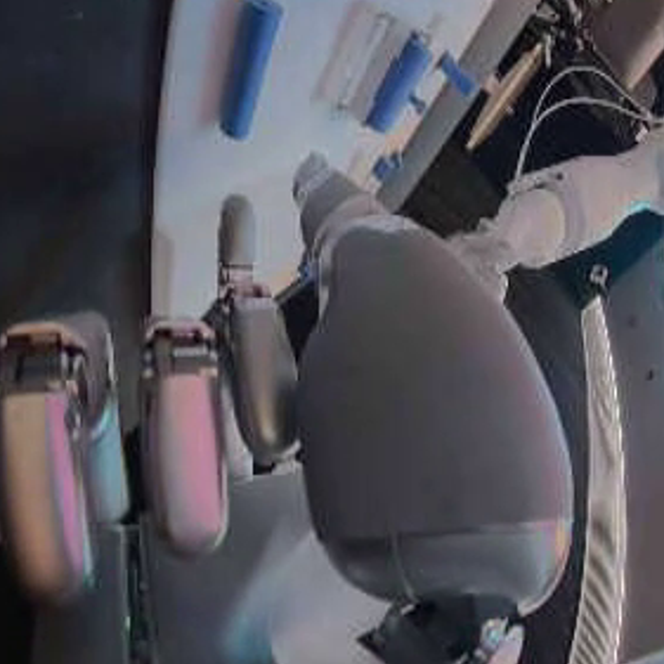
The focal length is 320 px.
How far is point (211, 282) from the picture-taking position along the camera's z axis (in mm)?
234

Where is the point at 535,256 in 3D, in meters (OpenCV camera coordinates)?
(0.293, -0.079, 0.400)

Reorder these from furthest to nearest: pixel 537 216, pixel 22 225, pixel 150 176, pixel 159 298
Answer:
pixel 537 216 > pixel 159 298 > pixel 150 176 > pixel 22 225

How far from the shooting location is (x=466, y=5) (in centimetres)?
22.6

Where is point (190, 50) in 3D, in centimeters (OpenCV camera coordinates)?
(-5.1, -8.3, 9.0)

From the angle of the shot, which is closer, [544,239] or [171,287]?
[171,287]

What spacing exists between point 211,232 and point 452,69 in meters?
0.256

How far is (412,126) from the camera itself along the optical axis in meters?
0.361

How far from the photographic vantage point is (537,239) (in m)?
0.384

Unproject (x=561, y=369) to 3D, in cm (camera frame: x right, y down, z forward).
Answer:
(180.4, 28.0, 216.0)

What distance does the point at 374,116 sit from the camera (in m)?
0.202

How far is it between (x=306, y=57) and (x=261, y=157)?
0.054 meters

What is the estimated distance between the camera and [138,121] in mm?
98

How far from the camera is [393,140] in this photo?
1.100 feet

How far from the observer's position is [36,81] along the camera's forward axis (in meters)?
0.056

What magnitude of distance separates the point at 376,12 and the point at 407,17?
0.196ft

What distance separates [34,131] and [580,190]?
568 mm

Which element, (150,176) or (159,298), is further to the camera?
(159,298)

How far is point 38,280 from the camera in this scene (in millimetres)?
105

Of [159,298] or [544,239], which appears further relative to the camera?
[544,239]

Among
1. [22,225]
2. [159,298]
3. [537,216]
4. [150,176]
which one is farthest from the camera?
[537,216]

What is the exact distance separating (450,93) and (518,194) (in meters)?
0.160

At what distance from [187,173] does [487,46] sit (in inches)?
20.16
